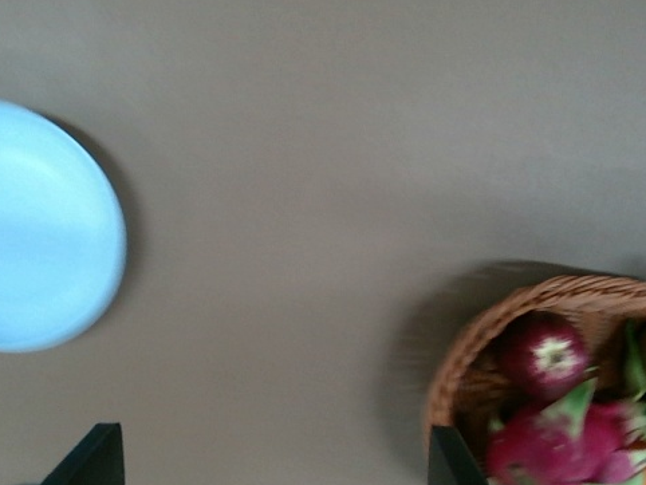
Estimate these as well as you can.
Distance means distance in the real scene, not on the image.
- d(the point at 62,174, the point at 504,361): 0.388 meters
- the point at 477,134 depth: 0.445 meters
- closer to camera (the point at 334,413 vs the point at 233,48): the point at 233,48
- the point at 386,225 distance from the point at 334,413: 0.182 meters
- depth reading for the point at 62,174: 0.410 meters
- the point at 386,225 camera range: 0.453 meters
